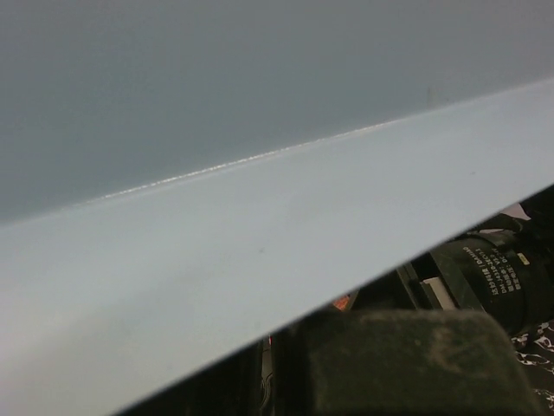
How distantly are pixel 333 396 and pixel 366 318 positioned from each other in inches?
0.54

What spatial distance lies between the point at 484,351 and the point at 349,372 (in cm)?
1.3

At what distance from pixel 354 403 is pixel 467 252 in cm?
17.6

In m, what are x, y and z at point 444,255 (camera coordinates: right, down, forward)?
(0.089, 0.023, 0.172)

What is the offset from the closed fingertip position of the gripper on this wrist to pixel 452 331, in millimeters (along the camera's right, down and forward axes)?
(20, -6, -116)

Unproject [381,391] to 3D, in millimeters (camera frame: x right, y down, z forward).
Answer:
(10, 16, 30)

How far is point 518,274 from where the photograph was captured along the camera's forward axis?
0.570ft

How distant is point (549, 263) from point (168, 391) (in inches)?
8.39

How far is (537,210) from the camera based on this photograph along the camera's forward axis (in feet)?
0.59

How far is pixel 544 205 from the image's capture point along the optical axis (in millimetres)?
177

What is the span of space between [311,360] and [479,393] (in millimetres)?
23

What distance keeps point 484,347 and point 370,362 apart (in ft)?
0.04

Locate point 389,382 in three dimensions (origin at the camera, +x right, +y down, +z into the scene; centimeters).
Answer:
(1.1, 1.5, 3.0)

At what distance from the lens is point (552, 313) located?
0.18m

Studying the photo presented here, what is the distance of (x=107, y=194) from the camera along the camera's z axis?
8.6cm

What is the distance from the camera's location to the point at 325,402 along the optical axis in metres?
0.04

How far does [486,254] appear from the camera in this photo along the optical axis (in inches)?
7.10

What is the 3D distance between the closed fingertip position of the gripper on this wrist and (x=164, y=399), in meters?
0.12

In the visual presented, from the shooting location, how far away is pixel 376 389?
0.098 feet

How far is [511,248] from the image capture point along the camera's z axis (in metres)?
0.18
